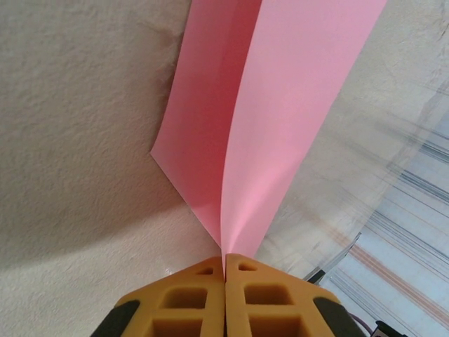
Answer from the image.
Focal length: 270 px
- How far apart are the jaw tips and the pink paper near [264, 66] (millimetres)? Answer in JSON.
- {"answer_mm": 70}
